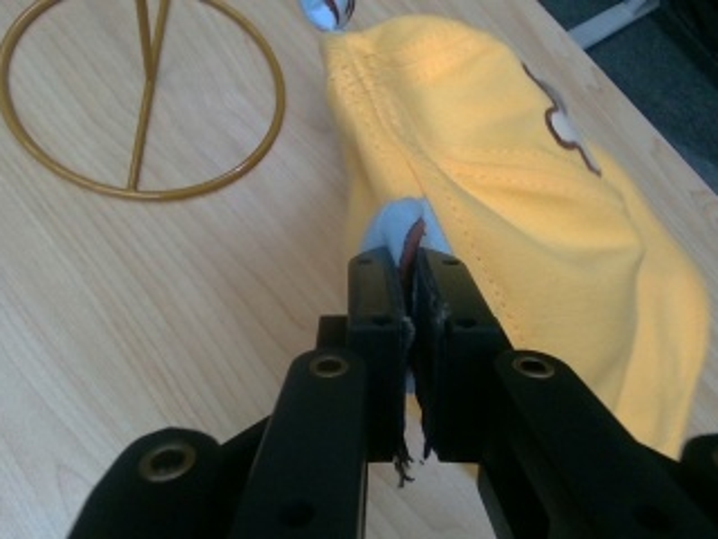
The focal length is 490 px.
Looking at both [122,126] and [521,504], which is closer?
[521,504]

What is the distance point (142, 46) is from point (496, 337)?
11.84 inches

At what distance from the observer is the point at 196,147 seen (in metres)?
0.287

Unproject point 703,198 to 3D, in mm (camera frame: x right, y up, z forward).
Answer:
(284, 58, 402)

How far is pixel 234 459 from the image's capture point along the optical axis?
2.52 inches

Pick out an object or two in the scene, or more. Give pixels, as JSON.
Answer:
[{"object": "cap", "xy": [505, 169]}]

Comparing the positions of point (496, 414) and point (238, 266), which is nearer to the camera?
point (496, 414)

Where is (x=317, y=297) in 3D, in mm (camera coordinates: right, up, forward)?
(-24, -16, 278)

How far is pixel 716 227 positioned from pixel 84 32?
1.573ft

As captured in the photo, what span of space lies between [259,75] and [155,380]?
0.654 feet

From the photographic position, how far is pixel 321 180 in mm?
304

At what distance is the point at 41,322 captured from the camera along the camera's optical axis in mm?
234

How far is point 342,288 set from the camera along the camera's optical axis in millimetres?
284

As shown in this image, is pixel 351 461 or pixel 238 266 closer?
pixel 351 461

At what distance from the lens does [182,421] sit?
23.8cm

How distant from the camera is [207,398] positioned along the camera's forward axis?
9.61 inches

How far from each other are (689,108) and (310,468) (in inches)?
69.68

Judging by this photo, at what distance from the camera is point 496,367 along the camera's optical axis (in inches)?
2.88
